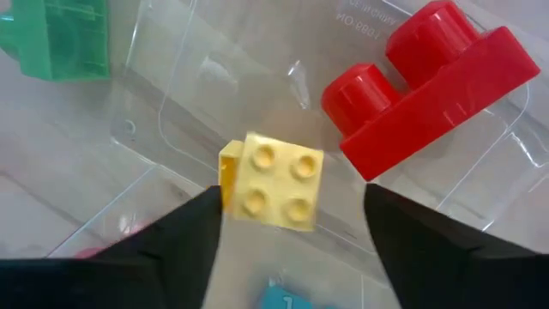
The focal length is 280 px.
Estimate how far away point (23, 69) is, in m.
0.124
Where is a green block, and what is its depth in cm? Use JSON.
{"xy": [54, 30], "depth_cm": 12.0}
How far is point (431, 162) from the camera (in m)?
0.138
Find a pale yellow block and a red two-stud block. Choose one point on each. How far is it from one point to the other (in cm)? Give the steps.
Pale yellow block: at (275, 192), depth ≈ 10.3 cm
Red two-stud block: at (461, 67), depth ≈ 9.1 cm
Offset across the image ≈ 7.5 cm
Depth offset = 10.3 − 9.1 = 1.2 cm
Straight-line distance = √(offset across the image² + depth offset²) = √(7.5² + 1.2²) = 7.6 cm
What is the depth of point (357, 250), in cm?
15.9
